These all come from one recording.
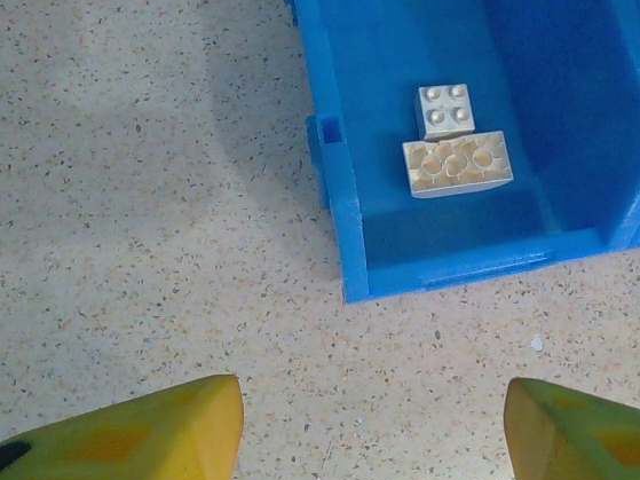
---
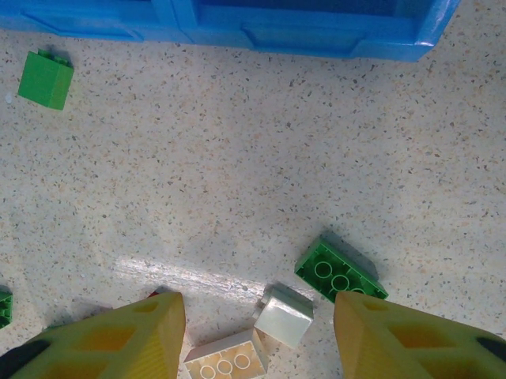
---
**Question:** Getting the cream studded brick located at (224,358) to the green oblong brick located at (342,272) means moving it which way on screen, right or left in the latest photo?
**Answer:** right

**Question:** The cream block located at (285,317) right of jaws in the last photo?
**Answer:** yes

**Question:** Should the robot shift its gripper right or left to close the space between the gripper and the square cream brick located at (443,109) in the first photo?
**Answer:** right

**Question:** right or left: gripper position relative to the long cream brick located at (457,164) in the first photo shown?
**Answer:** left

